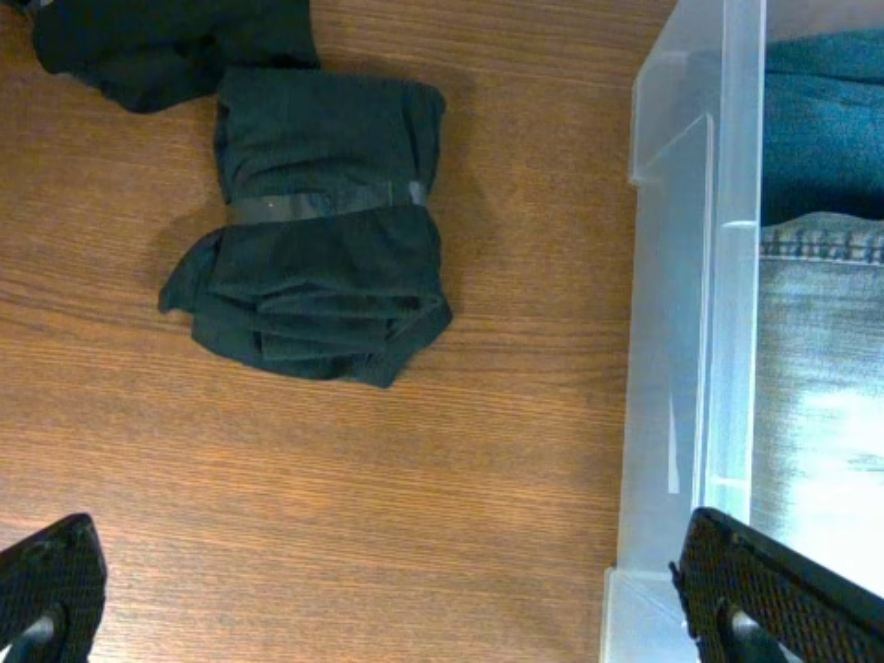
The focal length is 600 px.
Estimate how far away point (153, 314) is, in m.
0.324
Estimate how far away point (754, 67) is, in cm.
19.5
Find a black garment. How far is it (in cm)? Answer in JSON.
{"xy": [151, 48], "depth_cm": 29.3}
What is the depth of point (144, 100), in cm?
32.3
